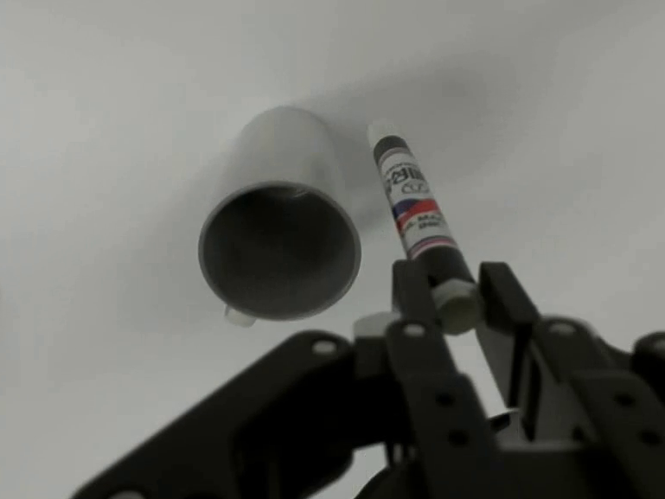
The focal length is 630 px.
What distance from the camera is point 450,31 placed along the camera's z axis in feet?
1.322

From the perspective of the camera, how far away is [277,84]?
414 millimetres

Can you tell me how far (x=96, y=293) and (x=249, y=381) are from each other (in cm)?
42.1

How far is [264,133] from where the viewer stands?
1.215 ft

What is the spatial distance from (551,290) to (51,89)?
401mm

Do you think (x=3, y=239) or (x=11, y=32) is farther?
(x=3, y=239)

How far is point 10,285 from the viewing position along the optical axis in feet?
1.599

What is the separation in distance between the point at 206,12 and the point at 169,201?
5.39 inches

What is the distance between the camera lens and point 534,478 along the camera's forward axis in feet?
0.297

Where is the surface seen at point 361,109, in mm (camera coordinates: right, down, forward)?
(20, -95, 427)

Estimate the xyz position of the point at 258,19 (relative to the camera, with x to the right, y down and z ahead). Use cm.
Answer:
(-4.6, -14.4, 39.2)

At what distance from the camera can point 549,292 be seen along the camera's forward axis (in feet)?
1.707

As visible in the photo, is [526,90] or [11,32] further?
[526,90]

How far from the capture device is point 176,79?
0.409 m

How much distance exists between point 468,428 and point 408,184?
148mm

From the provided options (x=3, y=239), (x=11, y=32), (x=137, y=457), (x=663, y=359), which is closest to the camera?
(x=137, y=457)

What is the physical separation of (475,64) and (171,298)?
28.7 cm

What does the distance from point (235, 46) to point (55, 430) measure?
0.385 meters

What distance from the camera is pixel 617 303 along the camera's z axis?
531 millimetres

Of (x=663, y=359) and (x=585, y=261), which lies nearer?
(x=663, y=359)

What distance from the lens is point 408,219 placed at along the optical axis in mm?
210

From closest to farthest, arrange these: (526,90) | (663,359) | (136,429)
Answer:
(663,359), (526,90), (136,429)

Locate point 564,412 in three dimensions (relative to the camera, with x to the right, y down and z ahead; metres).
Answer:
(0.039, 0.028, 0.108)
